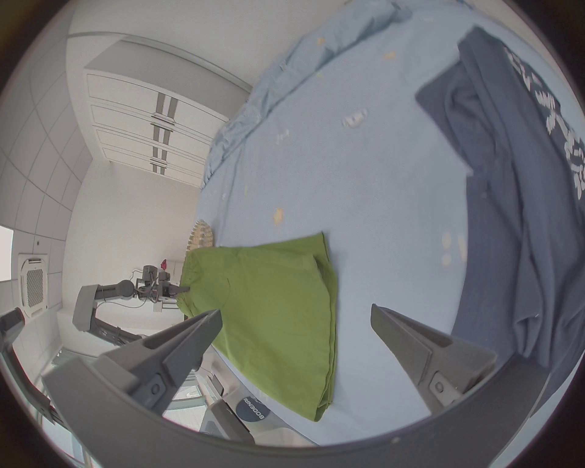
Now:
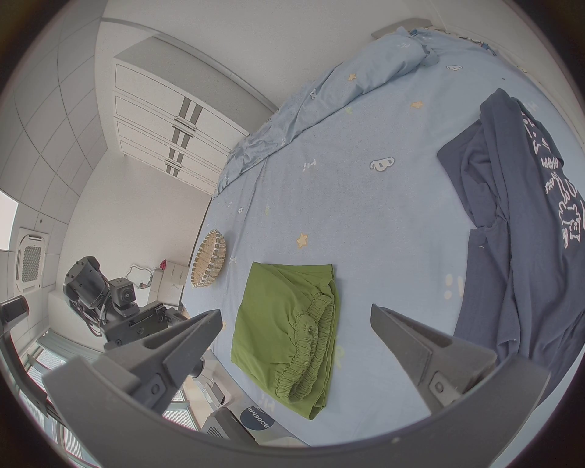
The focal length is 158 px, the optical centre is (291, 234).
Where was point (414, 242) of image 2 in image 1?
[399, 198]
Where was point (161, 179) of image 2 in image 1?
[149, 179]
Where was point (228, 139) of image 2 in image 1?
[209, 128]
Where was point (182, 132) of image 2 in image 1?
[162, 129]
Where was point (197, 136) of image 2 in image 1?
[177, 129]
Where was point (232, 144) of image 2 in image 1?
[212, 132]
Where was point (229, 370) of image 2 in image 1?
[226, 360]
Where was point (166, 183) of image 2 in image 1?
[154, 183]
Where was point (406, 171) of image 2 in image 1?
[383, 121]
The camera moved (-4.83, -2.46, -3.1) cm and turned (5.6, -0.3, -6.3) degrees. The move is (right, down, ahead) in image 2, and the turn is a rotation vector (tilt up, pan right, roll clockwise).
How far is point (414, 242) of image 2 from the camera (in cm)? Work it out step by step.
In image 1: (399, 198)
Lens distortion: too large to triangulate
Depth ≈ 19.7 cm
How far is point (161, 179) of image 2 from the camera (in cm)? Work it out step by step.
In image 1: (149, 179)
Lens distortion: too large to triangulate
Depth ≈ 213.3 cm
